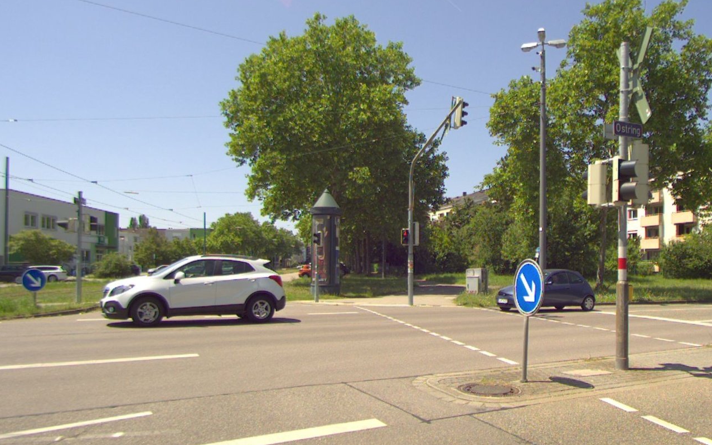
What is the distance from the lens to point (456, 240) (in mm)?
56658

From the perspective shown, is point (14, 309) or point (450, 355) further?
point (14, 309)

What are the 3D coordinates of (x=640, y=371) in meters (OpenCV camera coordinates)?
(3.62, 1.81, 6.55)

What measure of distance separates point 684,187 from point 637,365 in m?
25.7

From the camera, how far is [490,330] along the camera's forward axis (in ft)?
34.9

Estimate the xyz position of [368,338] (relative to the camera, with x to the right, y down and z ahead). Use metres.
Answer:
(0.23, 1.99, 9.72)

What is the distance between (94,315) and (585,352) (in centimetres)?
1179

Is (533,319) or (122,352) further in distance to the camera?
(533,319)

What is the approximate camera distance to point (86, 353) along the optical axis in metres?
8.42

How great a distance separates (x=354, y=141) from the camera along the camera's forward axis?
39.8m

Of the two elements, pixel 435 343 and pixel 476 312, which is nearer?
pixel 435 343

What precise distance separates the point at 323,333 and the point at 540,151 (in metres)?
19.3

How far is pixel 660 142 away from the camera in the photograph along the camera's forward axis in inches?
920

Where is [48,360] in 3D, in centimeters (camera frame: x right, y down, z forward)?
(-412, 180, 777)

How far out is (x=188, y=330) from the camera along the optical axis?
36.5ft

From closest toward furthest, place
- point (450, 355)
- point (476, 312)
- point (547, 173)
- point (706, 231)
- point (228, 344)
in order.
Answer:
point (450, 355) < point (228, 344) < point (476, 312) < point (547, 173) < point (706, 231)

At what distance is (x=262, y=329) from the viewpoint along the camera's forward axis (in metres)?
11.2

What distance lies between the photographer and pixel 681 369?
21.6 feet

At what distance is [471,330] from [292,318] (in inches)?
187

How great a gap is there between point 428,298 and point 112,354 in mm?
14519

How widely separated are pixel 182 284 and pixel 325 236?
51.0 ft

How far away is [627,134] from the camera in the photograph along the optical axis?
7.17m

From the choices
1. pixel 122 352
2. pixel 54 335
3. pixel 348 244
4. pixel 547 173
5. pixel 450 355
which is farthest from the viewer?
pixel 348 244
